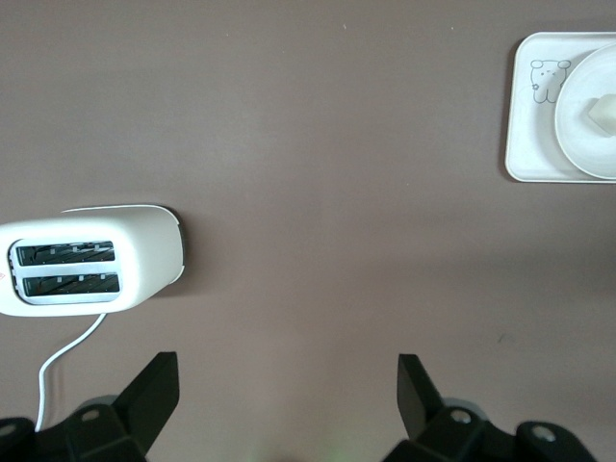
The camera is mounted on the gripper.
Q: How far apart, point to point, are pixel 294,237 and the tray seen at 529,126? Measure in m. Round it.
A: 0.41
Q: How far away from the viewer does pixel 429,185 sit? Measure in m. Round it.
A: 0.60
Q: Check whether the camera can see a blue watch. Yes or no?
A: No.
